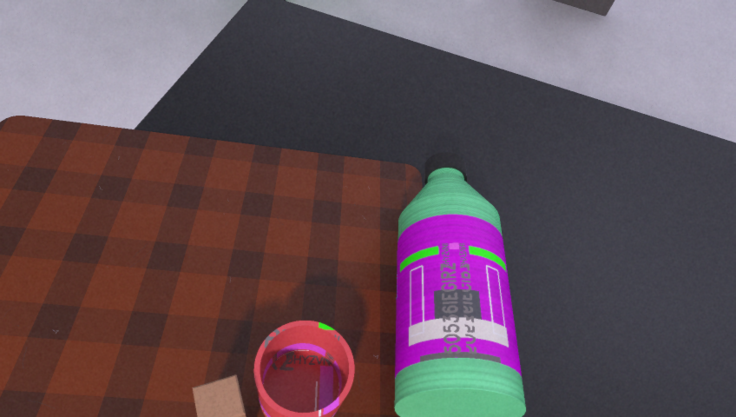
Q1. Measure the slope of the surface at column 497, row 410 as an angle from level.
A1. 90°

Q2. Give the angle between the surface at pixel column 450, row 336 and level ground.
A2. 23°

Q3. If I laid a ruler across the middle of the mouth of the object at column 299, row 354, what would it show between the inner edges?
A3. 45 millimetres

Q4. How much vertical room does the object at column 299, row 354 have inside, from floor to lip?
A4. 31 millimetres

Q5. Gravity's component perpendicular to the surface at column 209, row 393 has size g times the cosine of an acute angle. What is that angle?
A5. 0°

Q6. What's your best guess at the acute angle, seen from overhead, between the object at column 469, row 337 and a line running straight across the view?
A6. 87°

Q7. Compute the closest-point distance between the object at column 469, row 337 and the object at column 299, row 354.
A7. 23 millimetres

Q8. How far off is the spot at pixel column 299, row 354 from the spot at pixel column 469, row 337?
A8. 100 millimetres

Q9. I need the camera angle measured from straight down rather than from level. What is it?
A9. 39°

